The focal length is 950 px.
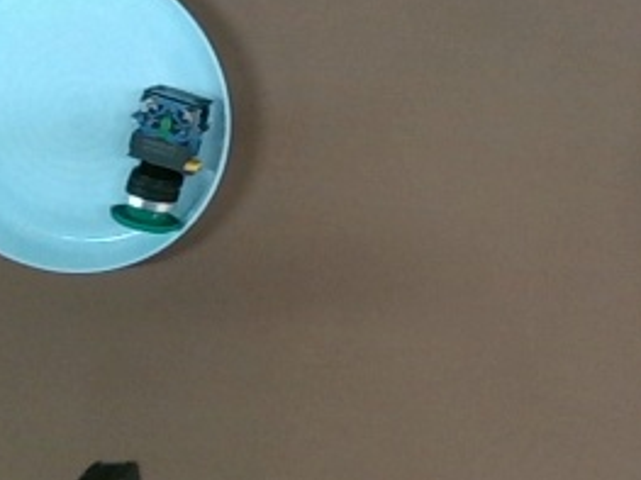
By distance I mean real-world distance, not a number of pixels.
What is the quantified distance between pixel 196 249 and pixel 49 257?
0.273 feet

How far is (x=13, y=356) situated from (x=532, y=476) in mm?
328

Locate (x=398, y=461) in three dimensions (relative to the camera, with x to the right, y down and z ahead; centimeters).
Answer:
(5.0, 13.6, 60.7)

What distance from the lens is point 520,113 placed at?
0.531m

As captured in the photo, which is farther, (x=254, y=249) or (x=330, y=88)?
(x=254, y=249)

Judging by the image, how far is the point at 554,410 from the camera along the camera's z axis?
0.580 metres

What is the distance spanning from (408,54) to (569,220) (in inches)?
5.33

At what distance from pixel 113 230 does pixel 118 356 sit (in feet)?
0.268

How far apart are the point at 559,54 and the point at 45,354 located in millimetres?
363

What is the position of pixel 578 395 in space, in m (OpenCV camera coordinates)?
(0.157, 0.096, 0.574)

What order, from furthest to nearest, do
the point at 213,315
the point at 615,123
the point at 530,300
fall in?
1. the point at 213,315
2. the point at 530,300
3. the point at 615,123

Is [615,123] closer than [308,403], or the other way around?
[615,123]

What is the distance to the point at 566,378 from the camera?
573 millimetres

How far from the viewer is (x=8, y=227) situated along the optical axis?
1.970 ft

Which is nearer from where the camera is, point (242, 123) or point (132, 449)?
point (242, 123)

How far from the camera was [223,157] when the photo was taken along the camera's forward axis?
0.549 metres

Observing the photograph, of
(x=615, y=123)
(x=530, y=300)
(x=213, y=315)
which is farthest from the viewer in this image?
(x=213, y=315)

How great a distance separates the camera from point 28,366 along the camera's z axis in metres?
0.632

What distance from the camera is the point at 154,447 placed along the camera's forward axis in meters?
0.633

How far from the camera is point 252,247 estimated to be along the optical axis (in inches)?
22.99

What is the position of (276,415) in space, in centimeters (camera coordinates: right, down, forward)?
(-2.4, 10.6, 61.3)

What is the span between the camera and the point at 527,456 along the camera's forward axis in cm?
59.2

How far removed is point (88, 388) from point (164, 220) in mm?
133
